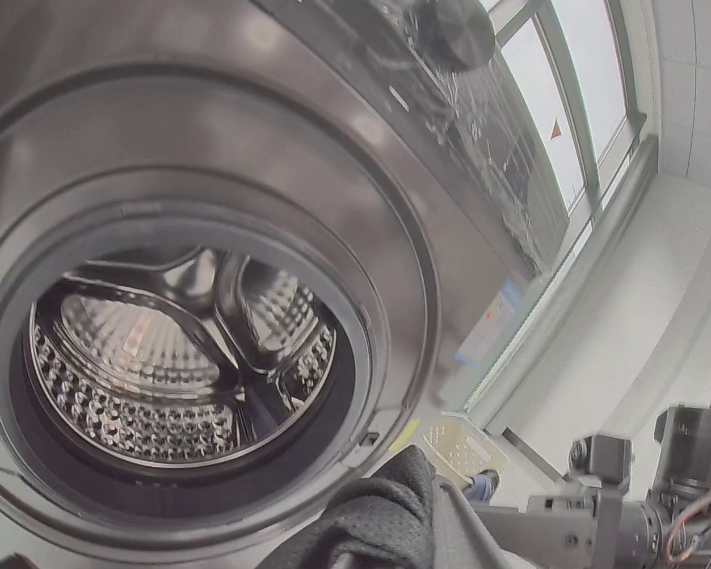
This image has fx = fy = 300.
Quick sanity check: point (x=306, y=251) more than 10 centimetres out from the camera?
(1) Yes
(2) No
1
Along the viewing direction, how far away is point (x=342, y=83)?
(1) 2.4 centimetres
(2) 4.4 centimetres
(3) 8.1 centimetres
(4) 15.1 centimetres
4
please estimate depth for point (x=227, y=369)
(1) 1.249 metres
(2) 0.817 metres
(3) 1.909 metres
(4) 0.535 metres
4
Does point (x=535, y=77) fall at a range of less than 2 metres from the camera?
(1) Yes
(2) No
1
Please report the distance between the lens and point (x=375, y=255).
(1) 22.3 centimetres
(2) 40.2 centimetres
1
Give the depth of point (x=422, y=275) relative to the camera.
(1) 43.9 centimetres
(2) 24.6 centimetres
2
